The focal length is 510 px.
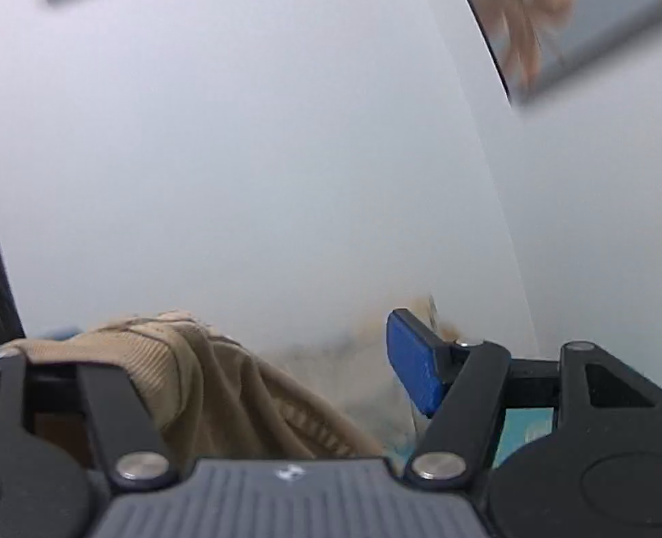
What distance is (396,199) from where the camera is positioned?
1.47 metres

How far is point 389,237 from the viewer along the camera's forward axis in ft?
4.84

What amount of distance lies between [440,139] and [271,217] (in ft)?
1.82

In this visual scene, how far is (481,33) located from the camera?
46.71 inches

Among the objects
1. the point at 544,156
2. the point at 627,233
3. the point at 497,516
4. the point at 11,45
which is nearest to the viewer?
the point at 497,516

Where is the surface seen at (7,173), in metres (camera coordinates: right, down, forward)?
(-1.033, -0.280, 1.368)

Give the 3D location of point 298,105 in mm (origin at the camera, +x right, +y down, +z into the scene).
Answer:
(-93, -478, 1433)

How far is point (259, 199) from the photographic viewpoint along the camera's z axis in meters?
1.44

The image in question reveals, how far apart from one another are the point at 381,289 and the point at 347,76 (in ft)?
2.09

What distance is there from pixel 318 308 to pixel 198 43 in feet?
2.88

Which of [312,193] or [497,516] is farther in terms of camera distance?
[312,193]

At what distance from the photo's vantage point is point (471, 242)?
149.9 cm

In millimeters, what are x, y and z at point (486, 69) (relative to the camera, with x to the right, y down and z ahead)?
(437, -531, 1270)

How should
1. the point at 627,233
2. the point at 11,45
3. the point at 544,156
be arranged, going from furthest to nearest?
1. the point at 11,45
2. the point at 544,156
3. the point at 627,233

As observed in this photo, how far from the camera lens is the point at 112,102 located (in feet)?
4.54

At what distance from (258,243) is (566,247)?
2.794ft

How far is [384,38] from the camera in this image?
1.44m

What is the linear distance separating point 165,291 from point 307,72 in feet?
2.54

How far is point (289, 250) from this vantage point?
145.4cm

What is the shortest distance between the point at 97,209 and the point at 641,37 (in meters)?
1.46

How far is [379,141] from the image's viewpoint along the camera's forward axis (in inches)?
57.41

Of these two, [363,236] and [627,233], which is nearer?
[627,233]

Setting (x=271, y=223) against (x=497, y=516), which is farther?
(x=271, y=223)
